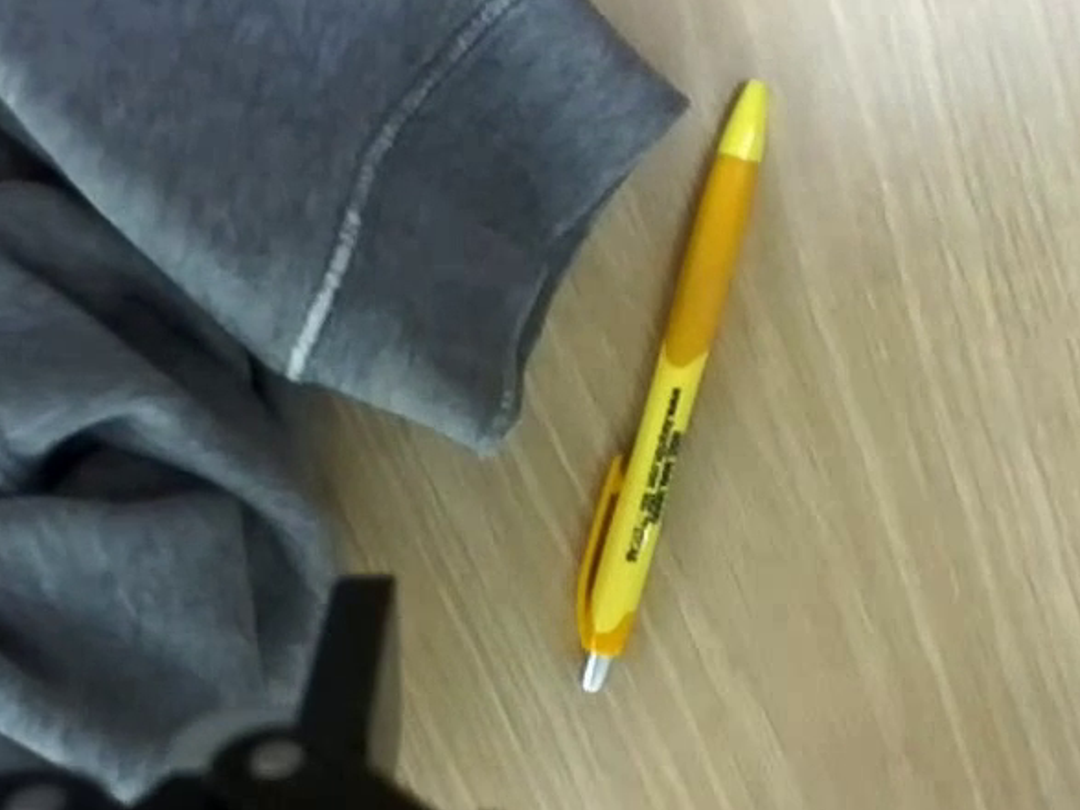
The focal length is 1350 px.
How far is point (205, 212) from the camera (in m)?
0.244
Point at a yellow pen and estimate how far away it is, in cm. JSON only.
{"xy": [619, 551], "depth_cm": 29.9}
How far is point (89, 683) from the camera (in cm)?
25.7
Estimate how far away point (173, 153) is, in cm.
24.4
